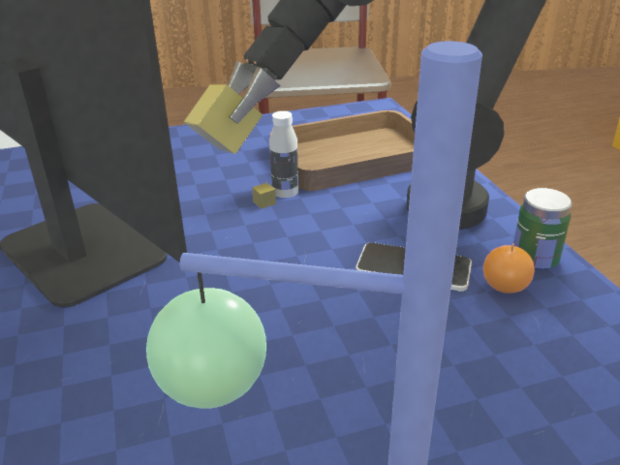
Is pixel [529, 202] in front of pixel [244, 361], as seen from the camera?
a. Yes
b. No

b.

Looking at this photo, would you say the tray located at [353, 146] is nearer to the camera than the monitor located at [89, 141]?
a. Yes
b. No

b.

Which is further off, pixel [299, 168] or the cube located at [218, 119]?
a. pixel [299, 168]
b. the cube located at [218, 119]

a.

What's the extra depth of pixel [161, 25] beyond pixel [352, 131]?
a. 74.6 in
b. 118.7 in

a.

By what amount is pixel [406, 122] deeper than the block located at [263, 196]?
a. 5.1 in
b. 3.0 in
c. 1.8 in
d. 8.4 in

d.

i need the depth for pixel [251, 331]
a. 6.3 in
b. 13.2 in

b.

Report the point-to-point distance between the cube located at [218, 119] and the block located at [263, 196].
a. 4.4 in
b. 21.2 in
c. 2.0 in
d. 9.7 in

d.

